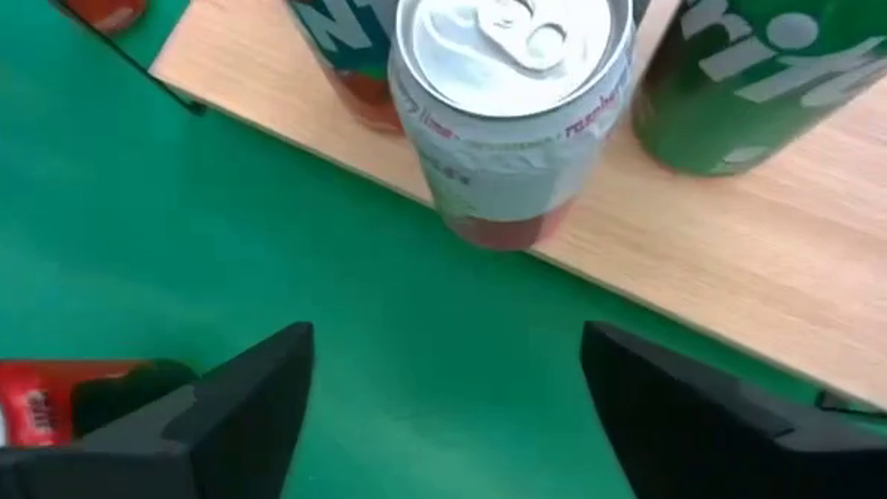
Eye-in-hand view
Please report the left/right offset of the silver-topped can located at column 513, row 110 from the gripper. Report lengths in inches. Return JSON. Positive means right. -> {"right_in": 0.5}
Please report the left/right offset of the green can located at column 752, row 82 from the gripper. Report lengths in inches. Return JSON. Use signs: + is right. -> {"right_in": 3.5}
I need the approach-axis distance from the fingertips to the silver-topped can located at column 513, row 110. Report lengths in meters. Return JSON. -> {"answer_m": 0.021}
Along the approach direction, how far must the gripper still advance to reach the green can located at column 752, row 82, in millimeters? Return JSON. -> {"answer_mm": 55}
